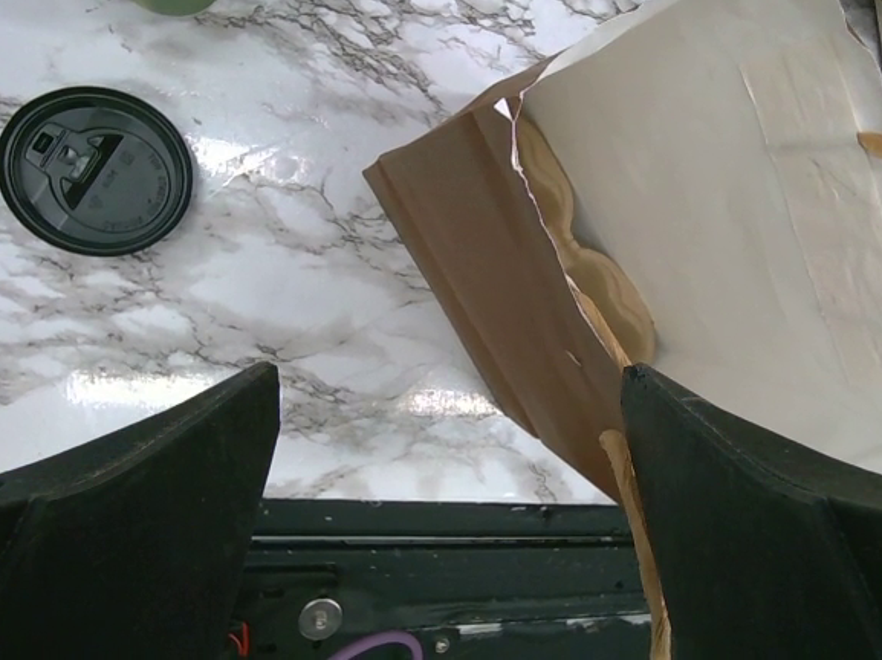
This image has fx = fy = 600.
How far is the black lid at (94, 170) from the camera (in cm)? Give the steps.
Physical size ~ 9.2 cm
Edge pixels: (94, 87), (94, 254)
Size in the image = 254 - 87 = 167 px
Distance = focal length * physical size / size in the image = 600 * 9.2 / 167 = 33.1 cm
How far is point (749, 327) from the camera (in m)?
0.319
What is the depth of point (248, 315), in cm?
39.0
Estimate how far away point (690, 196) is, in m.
0.307
